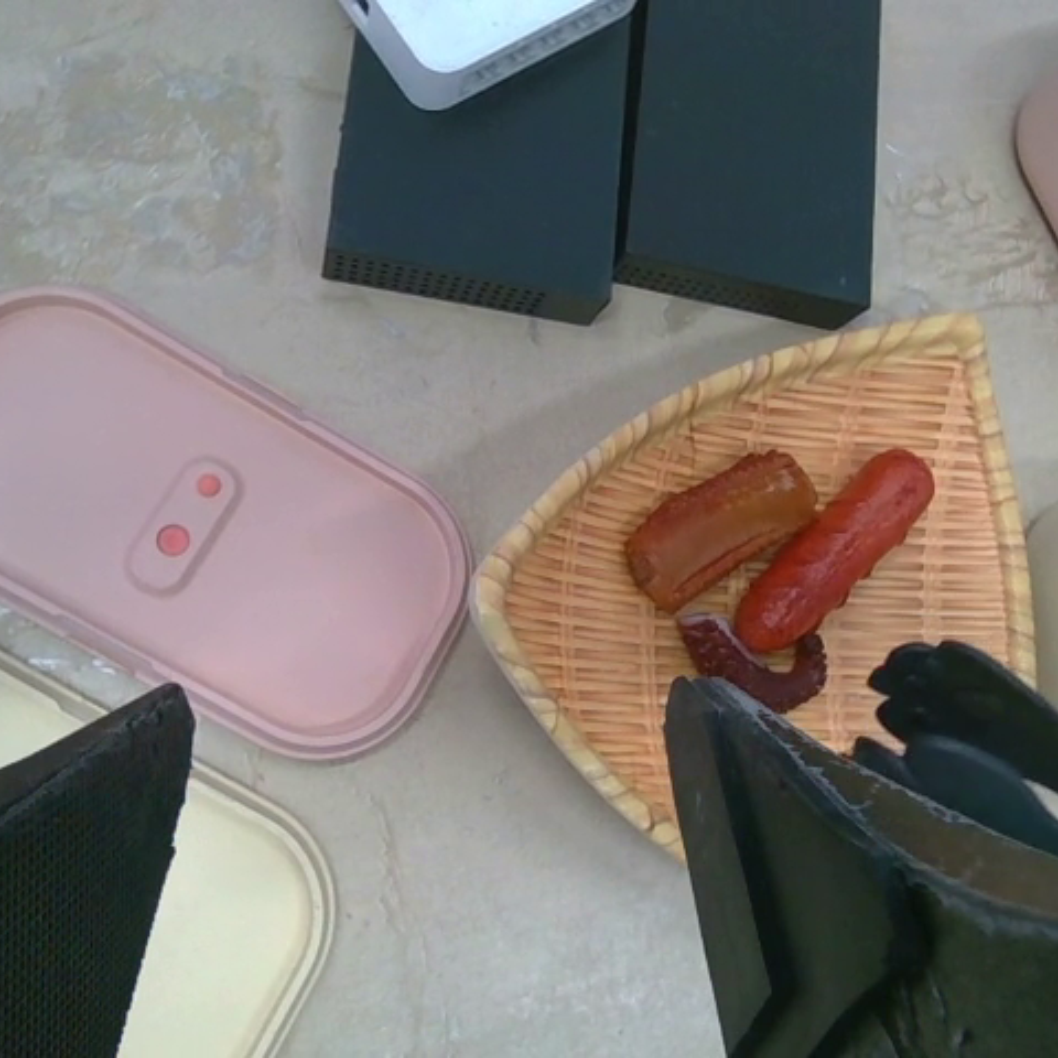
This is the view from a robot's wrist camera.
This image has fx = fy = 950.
1. Planning a pinch grasp: is the red sausage seen at (x=840, y=545) narrower than the 4.7cm finger gap?
Yes.
2. How far from the camera would you say the wicker tray seen at (x=854, y=395) is (cm)? Reply in plain English.
Roughly 34.8cm from the viewpoint.
3. Longest side of the red sausage seen at (x=840, y=545) — how long (cm)? Reply in plain English.
I'd guess 9.3cm.
